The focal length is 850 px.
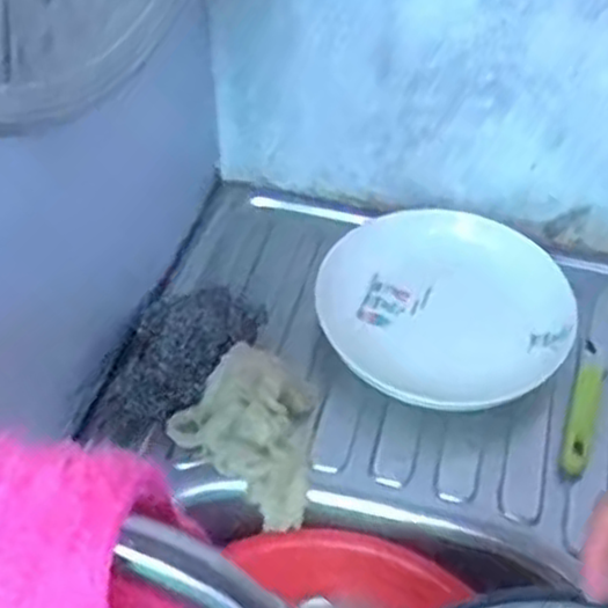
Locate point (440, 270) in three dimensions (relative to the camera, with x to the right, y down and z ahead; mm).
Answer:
(112, -27, 687)

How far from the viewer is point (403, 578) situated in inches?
22.54

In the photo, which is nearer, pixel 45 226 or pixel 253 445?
pixel 253 445

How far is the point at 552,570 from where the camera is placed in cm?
55.0

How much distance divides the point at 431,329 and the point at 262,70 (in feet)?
0.813

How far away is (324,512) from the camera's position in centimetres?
57.8

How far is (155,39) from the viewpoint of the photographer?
0.470 metres

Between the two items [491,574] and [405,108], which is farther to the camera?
[405,108]

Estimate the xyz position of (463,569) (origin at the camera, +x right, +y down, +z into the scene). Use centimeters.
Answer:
(10.9, 18.1, 56.3)

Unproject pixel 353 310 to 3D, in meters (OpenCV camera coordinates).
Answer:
(0.040, 0.006, 0.669)

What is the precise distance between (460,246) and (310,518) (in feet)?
0.842

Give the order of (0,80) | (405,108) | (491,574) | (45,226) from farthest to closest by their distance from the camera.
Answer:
1. (45,226)
2. (405,108)
3. (491,574)
4. (0,80)

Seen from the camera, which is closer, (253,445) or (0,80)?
(0,80)

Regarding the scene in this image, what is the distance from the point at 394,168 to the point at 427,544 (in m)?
0.317

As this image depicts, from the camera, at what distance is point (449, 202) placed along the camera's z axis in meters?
0.727

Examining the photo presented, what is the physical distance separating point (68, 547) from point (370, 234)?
521mm

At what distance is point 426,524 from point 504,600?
0.177m

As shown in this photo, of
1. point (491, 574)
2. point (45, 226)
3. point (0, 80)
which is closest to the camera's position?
point (0, 80)

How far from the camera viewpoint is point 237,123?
724 mm

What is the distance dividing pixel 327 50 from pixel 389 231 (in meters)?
0.149

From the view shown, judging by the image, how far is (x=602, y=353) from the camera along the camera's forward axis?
2.135ft

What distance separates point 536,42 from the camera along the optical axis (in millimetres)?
613

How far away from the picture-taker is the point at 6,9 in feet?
1.204
